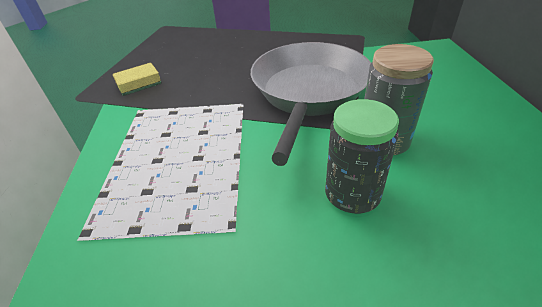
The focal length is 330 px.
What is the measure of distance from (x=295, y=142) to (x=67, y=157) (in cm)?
65.9

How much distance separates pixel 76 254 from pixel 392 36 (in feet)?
8.30

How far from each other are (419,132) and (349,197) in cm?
22.7

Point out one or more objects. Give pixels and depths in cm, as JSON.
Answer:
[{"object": "jar", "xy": [401, 86], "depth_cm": 43.1}, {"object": "pan", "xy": [308, 83], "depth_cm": 68.4}, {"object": "sponge", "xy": [137, 78], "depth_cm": 69.0}]

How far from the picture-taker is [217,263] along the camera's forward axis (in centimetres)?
40.1

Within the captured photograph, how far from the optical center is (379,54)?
45.3 cm

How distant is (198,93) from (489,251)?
56.4 centimetres

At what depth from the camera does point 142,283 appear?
387 millimetres

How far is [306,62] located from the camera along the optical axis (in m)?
0.74

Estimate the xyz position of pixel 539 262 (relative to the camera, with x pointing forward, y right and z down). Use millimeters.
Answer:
(379, 310, 126)

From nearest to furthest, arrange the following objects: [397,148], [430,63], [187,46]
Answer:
[430,63], [397,148], [187,46]

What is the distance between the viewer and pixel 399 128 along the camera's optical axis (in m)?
0.48

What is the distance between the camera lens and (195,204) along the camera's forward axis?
1.532 feet

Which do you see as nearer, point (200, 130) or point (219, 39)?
point (200, 130)

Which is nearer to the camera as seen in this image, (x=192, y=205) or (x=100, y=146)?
(x=192, y=205)

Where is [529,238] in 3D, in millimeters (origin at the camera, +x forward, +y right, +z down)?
(401, 317, 104)

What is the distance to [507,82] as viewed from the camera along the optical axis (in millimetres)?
667

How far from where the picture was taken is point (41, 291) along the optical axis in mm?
387
